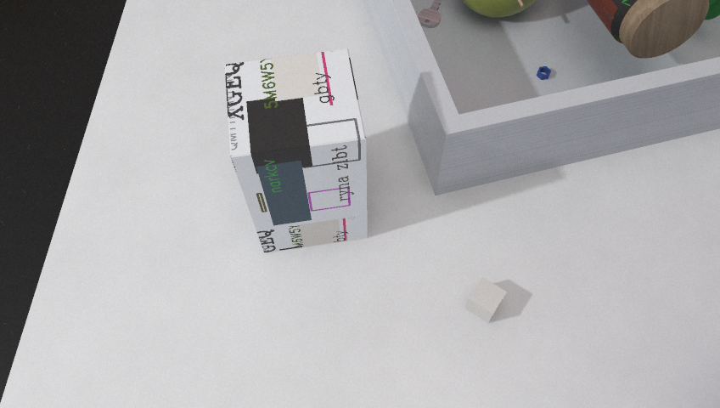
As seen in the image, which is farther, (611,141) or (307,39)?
(307,39)

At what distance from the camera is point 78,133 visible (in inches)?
51.52

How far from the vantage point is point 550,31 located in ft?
1.713

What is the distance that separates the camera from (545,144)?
42.5 cm

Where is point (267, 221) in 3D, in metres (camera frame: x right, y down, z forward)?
(-0.058, 0.011, 0.389)

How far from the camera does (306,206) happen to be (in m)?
0.381

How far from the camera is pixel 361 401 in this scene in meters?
0.377

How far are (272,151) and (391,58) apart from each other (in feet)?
0.638

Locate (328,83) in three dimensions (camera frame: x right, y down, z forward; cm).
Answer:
(-1.8, -6.8, 34.7)

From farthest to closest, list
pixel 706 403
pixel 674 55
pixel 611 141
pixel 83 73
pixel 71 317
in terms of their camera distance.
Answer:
pixel 83 73
pixel 674 55
pixel 611 141
pixel 71 317
pixel 706 403

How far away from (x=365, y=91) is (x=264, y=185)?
0.575ft

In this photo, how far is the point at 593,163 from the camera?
0.459 m

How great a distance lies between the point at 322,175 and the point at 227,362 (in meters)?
0.137

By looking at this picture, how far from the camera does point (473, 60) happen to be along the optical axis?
0.507 metres

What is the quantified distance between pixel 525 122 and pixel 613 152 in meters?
0.109

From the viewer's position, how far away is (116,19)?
147.5cm

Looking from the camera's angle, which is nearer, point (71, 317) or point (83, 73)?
point (71, 317)
